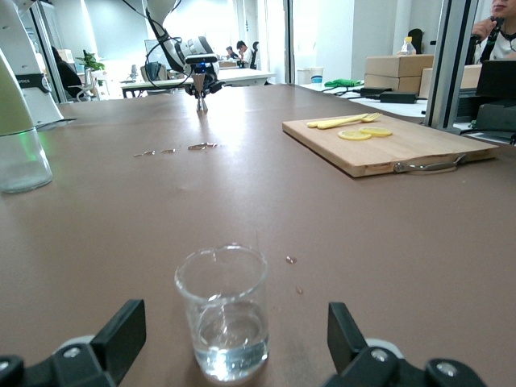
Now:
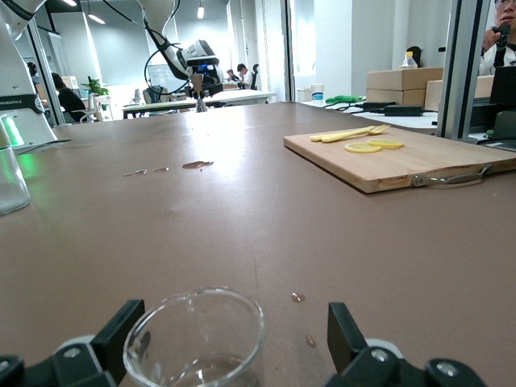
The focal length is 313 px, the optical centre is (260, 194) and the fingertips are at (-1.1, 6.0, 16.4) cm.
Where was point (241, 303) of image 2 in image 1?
[251, 256]
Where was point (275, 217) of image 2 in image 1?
[273, 196]
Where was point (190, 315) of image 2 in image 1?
[215, 264]
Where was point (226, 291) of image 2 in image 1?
[241, 247]
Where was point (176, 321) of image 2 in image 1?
[205, 269]
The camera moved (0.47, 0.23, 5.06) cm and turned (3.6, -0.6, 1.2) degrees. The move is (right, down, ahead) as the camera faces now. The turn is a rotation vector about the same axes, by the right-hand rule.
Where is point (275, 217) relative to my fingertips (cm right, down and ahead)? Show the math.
Same point in image 1: (273, 196)
Lens distortion: small
With the camera's turn undone = (273, 196) rotated by (-3.6, 0.6, -1.2) degrees = (277, 215)
Disparity in x = 277 − 275 = 2 px, too small to triangulate
Depth ≈ 33.4 cm
Right of the camera = (x − centre x) × depth ÷ focal length = (275 − 260) × 33.4 ÷ 313 = 1.6 cm
Down from the camera = (y − centre y) × depth ÷ focal length = (217 − 194) × 33.4 ÷ 313 = 2.5 cm
Offset = (right, down, depth) − fingertips = (1.6, 2.5, 33.4) − (-1.1, 6.0, 16.4) = (2.7, -3.5, 17.0) cm
Between the fingers? no
